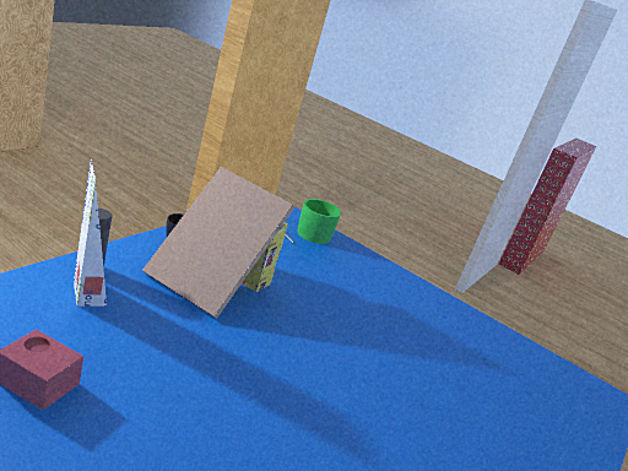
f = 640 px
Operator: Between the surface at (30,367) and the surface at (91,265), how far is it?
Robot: 175 mm.
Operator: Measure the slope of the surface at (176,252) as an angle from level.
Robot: 46°.
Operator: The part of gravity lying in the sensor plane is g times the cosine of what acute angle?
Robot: 25°.
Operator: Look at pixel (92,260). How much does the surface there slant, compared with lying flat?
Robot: 90°.
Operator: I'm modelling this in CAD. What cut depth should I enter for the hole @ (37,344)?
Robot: 5 mm.
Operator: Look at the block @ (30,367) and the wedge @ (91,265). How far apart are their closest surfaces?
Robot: 110 mm.
